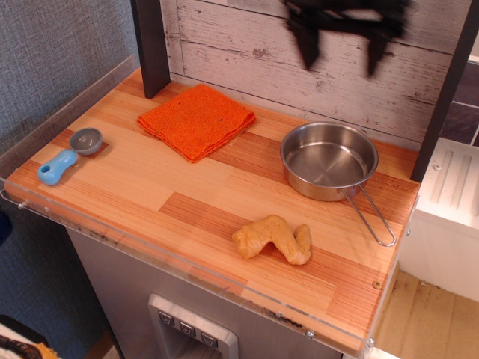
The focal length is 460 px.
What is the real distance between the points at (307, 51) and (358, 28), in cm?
4.9
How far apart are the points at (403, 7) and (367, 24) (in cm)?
3.2
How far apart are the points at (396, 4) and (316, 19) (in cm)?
6.6
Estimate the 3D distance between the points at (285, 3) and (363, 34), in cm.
6.9
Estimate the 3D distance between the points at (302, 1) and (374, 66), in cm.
7.8
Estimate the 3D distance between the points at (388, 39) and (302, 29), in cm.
6.8
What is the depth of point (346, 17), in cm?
36.4
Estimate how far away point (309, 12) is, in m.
0.380
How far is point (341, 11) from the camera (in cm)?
34.4
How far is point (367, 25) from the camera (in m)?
0.352
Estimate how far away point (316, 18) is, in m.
0.372
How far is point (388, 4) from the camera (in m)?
0.333
